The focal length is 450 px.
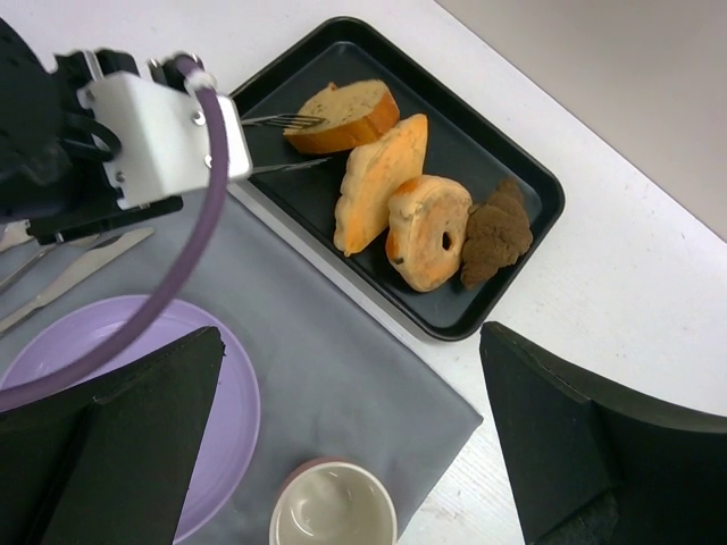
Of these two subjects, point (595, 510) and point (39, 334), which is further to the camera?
point (39, 334)

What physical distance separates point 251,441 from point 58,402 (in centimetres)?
29.9

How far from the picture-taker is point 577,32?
484mm

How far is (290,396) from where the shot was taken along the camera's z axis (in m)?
0.40

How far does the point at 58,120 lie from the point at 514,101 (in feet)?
1.69

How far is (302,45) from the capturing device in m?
0.49

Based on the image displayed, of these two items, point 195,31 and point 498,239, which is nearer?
point 498,239

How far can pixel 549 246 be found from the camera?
492 mm

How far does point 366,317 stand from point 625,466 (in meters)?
0.36

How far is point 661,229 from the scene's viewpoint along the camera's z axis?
52.7cm

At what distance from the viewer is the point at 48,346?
358 mm

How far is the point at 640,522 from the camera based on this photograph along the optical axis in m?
0.06

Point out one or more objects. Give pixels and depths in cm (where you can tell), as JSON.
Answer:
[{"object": "grey cloth", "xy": [341, 340], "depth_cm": 41.5}, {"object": "ring-shaped bun", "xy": [428, 226]}, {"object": "black tray", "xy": [533, 187], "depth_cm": 51.0}]

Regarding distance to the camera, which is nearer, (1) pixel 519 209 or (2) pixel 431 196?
(2) pixel 431 196

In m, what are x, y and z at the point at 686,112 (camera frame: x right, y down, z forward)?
(0.336, -0.170, 0.464)

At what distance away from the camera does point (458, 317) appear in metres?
0.45

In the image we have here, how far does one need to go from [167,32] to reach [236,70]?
0.09m

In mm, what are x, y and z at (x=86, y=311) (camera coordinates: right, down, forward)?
(-230, 30, 367)
